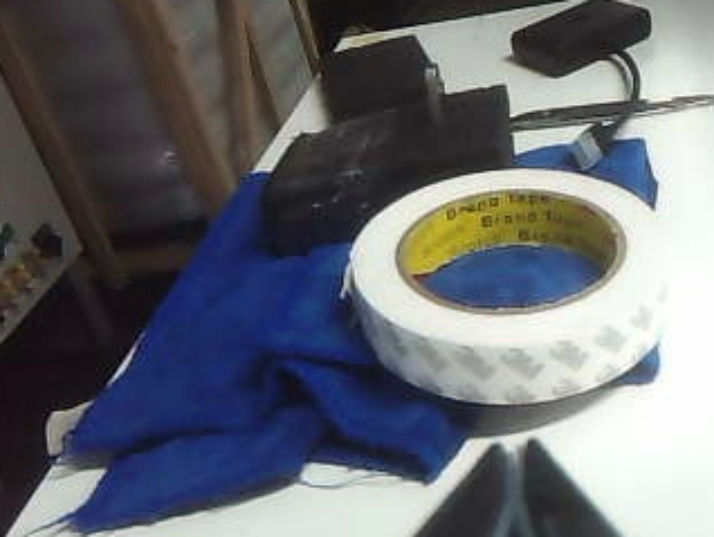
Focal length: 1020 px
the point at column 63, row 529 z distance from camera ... 388 mm.
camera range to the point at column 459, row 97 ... 504 mm.
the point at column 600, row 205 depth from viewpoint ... 365 mm.
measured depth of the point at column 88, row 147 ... 2415 mm.
